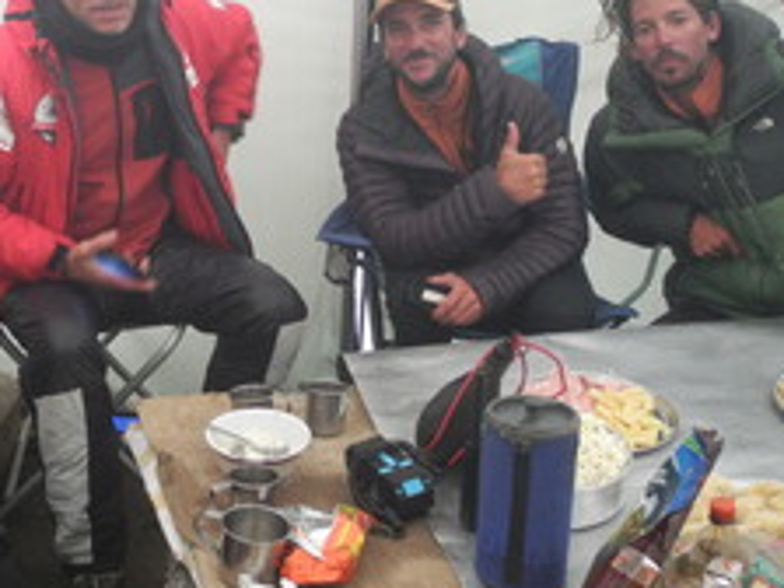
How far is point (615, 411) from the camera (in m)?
1.925
